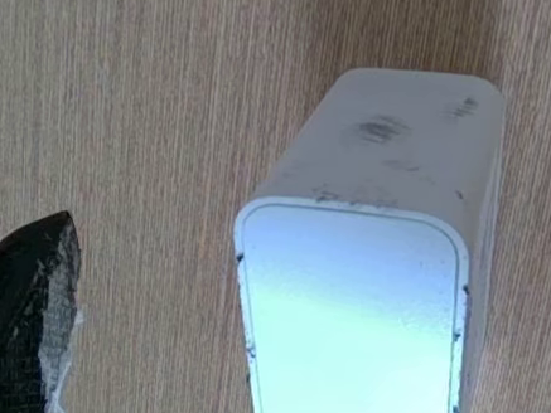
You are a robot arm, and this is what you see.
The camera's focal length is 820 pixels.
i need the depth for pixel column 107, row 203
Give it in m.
0.182
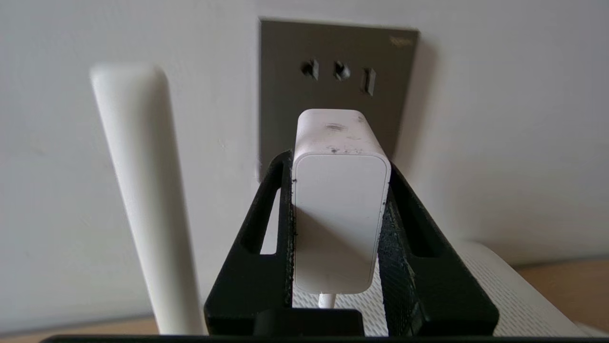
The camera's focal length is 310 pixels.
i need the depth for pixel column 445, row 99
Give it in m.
0.188
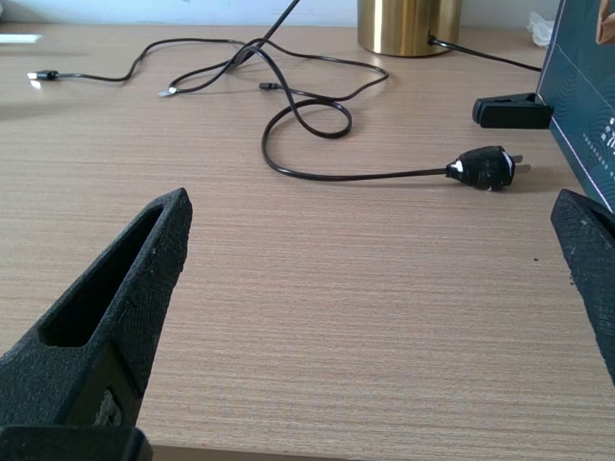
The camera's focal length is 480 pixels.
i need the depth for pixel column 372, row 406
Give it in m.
0.217
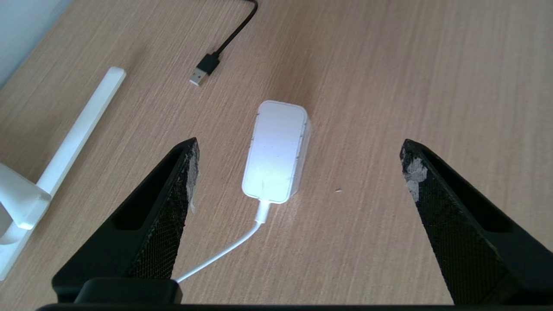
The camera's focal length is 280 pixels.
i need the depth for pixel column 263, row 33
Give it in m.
0.271
